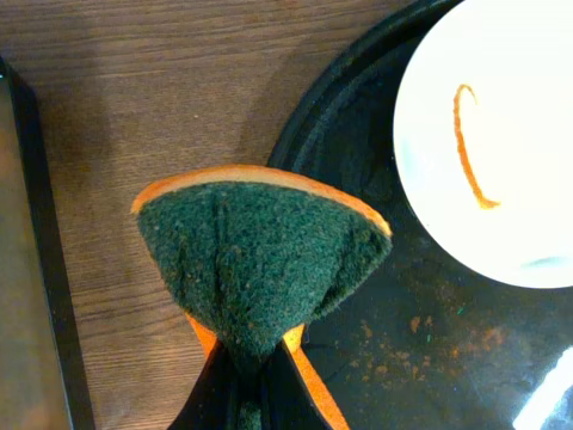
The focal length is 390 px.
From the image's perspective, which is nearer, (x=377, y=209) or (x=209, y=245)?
(x=209, y=245)

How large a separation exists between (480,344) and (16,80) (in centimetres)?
32.9

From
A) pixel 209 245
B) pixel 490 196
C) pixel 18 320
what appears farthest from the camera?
pixel 490 196

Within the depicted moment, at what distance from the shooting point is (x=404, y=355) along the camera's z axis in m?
0.256

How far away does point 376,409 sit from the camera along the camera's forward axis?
254 millimetres

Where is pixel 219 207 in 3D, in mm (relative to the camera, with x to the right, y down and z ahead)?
(-13, -2, 75)

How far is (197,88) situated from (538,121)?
8.88 inches

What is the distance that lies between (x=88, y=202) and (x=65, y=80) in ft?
0.264

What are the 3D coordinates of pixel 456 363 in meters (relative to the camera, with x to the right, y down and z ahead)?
(0.110, 0.097, 0.261)

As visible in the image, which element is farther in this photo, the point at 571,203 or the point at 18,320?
the point at 571,203

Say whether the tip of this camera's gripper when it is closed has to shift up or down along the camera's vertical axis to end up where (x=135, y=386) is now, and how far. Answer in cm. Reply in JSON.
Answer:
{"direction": "down", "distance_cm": 7.6}

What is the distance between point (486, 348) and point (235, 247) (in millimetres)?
248

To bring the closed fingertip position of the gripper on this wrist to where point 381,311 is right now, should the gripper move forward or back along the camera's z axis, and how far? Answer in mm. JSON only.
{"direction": "forward", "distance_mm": 160}

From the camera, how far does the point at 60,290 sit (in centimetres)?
22.4

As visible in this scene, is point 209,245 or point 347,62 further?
point 347,62

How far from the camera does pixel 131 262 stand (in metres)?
0.241

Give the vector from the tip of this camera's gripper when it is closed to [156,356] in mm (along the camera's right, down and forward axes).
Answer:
(-74, 57, 147)

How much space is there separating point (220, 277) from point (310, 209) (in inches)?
0.89

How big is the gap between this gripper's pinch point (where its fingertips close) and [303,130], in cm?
17.5

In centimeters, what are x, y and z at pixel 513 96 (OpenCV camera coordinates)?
(14.8, -7.8, 26.6)

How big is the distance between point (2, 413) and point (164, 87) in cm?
23.1

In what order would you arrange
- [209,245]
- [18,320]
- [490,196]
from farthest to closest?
[490,196], [18,320], [209,245]

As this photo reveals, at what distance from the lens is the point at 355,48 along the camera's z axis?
0.795 ft

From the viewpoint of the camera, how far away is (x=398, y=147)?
9.29 inches

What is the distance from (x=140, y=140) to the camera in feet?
0.797

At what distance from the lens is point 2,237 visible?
22.9 centimetres

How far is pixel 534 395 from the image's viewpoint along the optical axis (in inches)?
10.49
